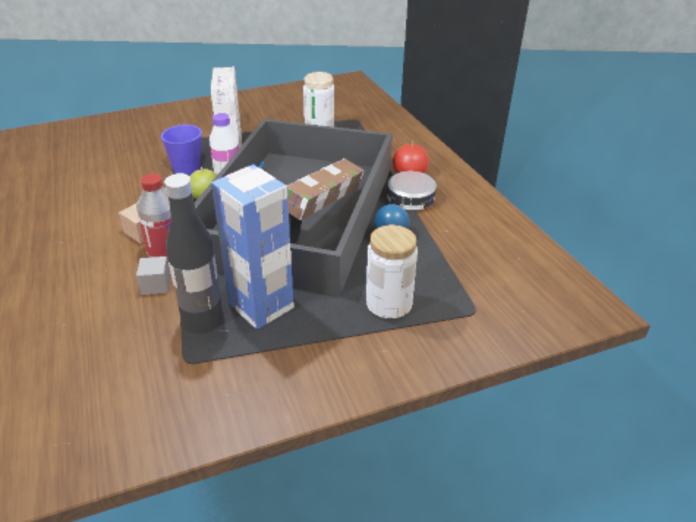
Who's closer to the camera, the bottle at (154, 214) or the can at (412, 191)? bottle
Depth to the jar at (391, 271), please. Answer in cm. 80.3
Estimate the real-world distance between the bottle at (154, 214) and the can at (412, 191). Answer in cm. 43.9
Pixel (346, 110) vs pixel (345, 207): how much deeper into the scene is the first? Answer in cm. 31.7
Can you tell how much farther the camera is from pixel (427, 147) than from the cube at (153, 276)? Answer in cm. 37.9
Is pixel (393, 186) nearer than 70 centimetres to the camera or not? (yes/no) no
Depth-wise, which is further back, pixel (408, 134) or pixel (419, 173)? pixel (408, 134)
